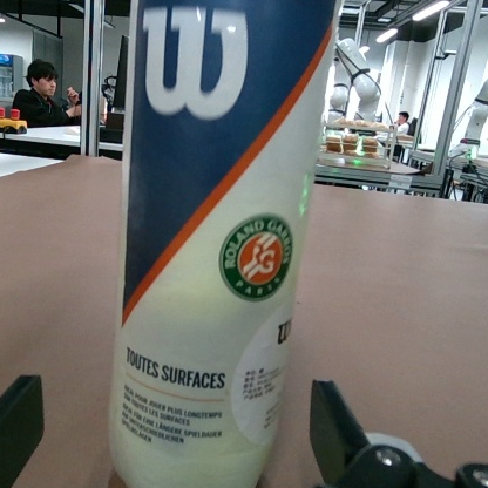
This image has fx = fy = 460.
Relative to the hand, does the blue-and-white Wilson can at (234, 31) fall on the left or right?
right
